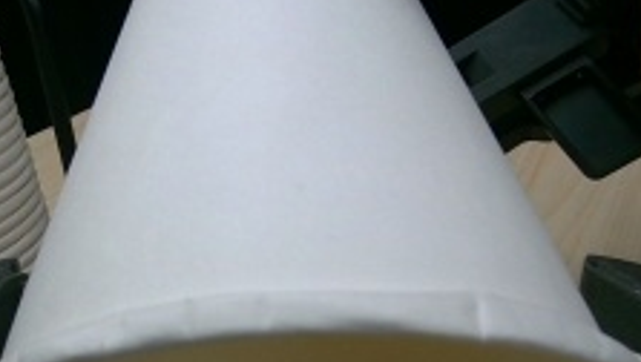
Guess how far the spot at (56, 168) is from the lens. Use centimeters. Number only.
38.0
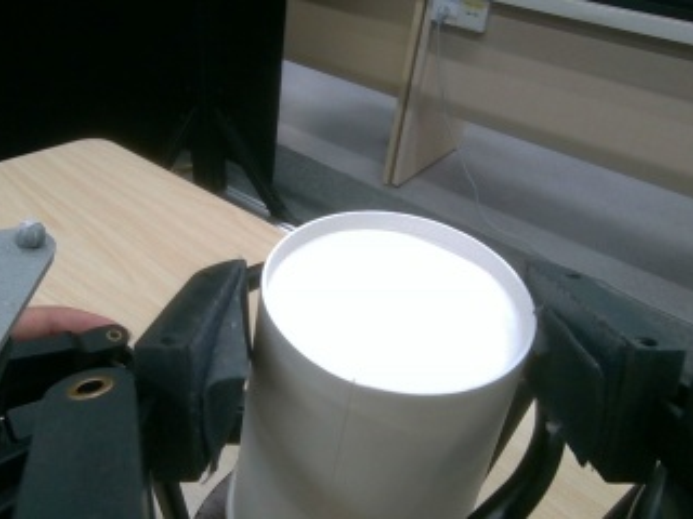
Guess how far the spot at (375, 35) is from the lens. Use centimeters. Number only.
151.7
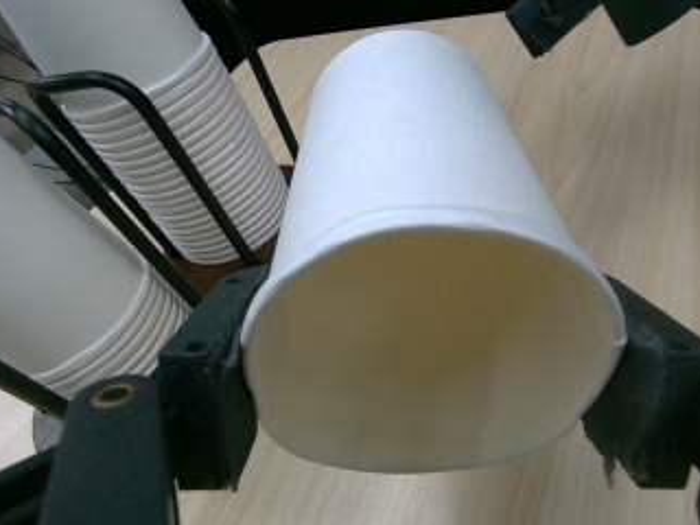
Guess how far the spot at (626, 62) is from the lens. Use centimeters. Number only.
29.7
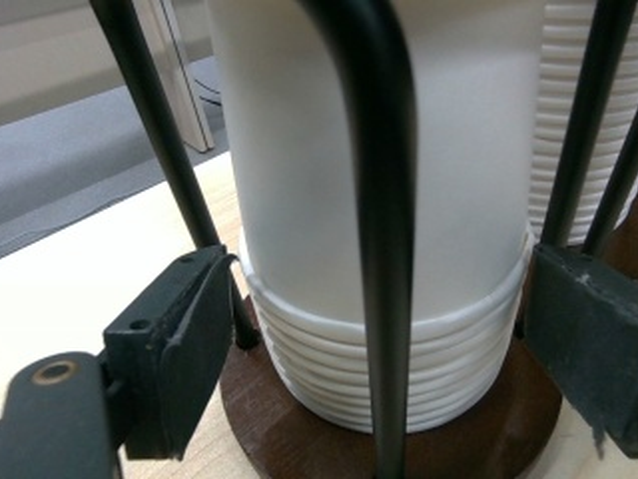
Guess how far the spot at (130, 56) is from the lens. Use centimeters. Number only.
8.3
